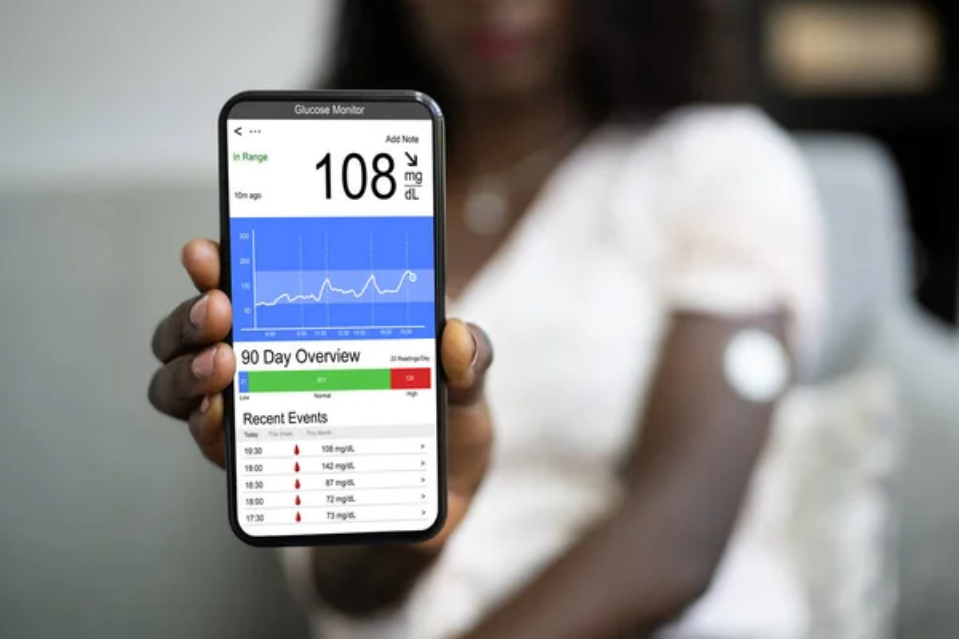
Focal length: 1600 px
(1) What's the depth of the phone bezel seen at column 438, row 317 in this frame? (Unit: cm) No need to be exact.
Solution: 53 centimeters.
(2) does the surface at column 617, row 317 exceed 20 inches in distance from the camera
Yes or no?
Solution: Yes.
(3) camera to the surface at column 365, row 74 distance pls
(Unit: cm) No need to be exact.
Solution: 64 centimeters.
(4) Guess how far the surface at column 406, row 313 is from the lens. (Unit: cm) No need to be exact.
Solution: 53 centimeters.
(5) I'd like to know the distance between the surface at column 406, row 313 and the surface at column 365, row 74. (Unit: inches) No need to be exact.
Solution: 6 inches.
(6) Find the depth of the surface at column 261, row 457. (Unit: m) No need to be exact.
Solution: 0.53 meters.
